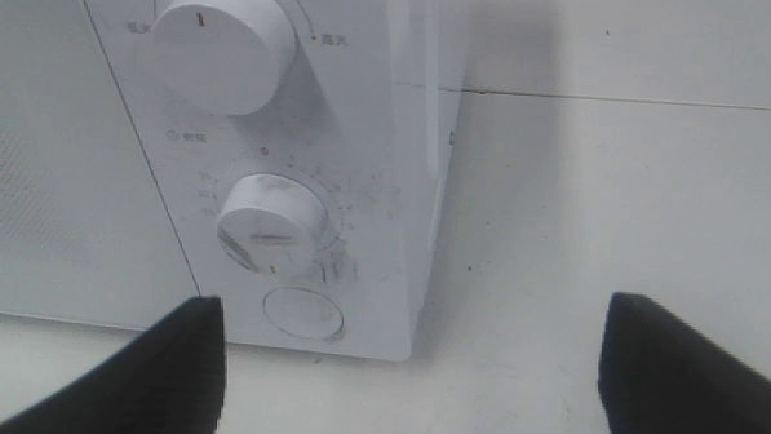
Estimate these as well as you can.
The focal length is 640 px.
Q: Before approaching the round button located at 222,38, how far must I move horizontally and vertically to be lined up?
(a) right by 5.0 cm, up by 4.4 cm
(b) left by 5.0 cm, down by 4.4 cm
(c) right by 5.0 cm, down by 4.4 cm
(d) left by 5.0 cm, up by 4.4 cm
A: d
